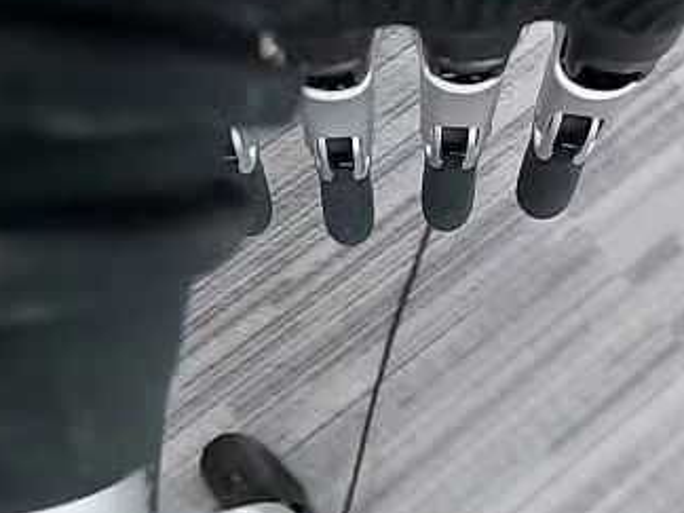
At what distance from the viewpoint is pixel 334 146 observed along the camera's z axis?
16.8cm

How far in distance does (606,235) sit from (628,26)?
65.4 centimetres

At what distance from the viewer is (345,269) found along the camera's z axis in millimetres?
690

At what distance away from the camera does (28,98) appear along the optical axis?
0.075m

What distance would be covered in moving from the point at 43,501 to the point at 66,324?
39mm

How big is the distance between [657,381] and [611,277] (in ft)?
0.371

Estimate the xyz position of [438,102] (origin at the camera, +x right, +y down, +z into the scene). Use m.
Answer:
(0.022, -0.034, 0.162)

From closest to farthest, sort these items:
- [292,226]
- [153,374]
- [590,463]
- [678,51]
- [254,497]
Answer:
[153,374] < [254,497] < [590,463] < [292,226] < [678,51]

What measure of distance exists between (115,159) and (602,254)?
688 mm

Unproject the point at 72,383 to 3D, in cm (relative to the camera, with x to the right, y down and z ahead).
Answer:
(-4.2, 1.9, 10.0)

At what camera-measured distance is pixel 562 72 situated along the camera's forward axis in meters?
0.134

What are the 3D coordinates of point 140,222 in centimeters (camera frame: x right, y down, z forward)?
(-2.7, -0.4, 9.0)

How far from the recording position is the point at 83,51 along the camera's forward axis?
0.067 meters

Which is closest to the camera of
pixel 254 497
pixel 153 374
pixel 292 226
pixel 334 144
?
pixel 153 374

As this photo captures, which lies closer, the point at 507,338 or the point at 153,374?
the point at 153,374

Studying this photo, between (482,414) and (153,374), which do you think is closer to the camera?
(153,374)

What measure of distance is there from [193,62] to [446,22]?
38 millimetres

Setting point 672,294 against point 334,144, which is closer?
point 334,144

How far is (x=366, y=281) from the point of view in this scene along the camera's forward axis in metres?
0.686

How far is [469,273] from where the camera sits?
2.278ft

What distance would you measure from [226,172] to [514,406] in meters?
0.596

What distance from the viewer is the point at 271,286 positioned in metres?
0.680

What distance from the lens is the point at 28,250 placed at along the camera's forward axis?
84 millimetres
